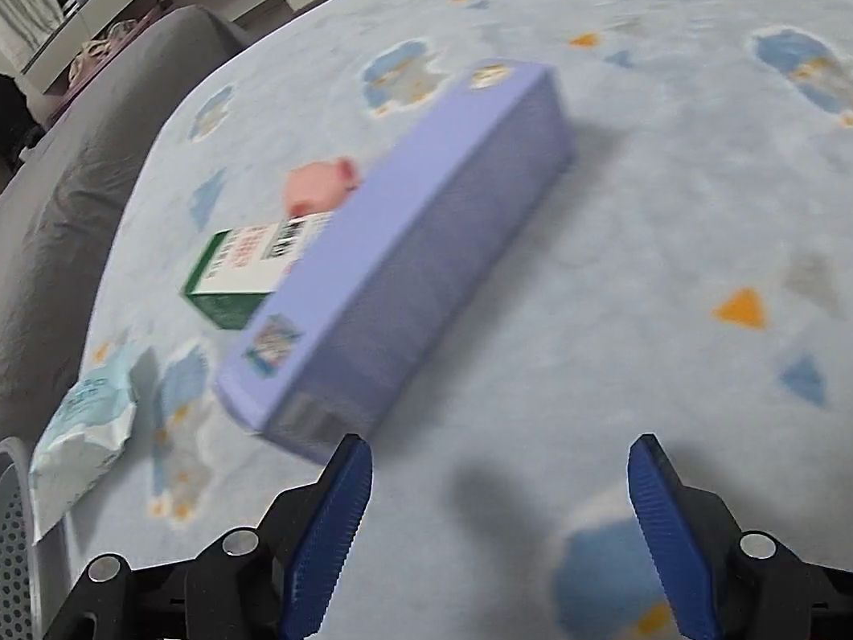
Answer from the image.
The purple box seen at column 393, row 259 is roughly 5.3 cm across.
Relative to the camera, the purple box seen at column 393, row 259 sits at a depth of 13.9 cm.
